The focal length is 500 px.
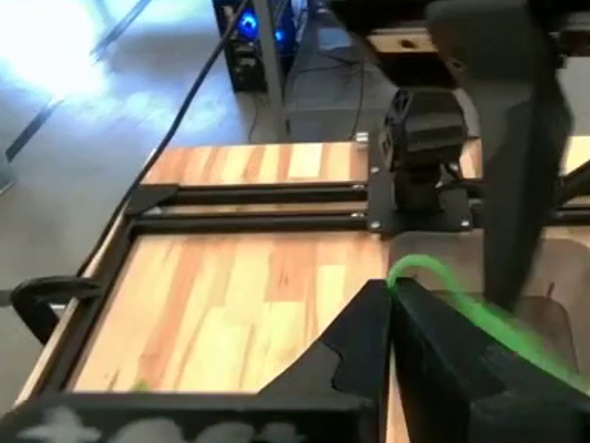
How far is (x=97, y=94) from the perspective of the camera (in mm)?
2923

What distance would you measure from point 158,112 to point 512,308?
275.0 centimetres

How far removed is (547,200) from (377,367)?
0.085 meters

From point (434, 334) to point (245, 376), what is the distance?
0.452 meters

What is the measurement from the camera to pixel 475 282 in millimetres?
510

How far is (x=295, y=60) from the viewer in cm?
246.9

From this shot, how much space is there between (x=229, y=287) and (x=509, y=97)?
1.636ft

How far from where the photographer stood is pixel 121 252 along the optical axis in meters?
0.639

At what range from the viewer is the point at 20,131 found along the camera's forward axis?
2.700 meters

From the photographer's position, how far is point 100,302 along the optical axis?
58.4cm

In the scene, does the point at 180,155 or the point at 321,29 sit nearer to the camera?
the point at 180,155

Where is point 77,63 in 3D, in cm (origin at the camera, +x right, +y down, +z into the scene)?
(-135.1, -99.0, 324.5)

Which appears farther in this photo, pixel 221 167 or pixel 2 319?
pixel 2 319

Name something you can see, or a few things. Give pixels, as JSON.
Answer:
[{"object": "green band", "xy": [396, 275]}]

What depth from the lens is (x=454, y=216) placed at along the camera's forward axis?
0.580 metres

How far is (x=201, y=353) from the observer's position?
529 millimetres

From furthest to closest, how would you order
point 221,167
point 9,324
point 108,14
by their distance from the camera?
point 108,14
point 9,324
point 221,167

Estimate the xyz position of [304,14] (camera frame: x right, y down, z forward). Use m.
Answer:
(0.056, -1.145, 2.737)
